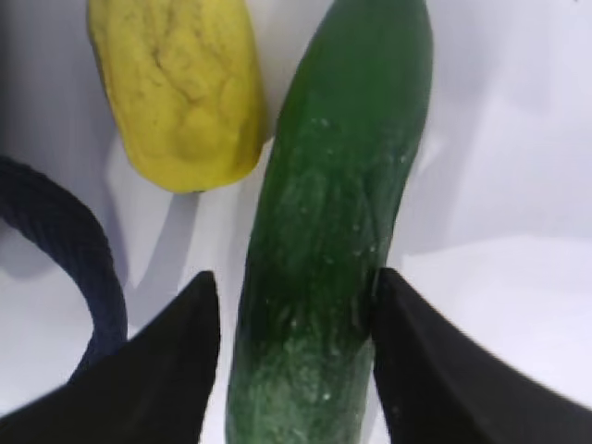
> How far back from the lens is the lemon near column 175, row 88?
11.3 centimeters
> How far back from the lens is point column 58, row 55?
17.4 centimeters
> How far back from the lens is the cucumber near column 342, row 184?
9.9 centimeters
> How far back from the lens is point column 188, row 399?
9.0 centimeters
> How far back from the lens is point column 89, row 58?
17.0 centimeters
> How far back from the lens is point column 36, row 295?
20.1 centimeters
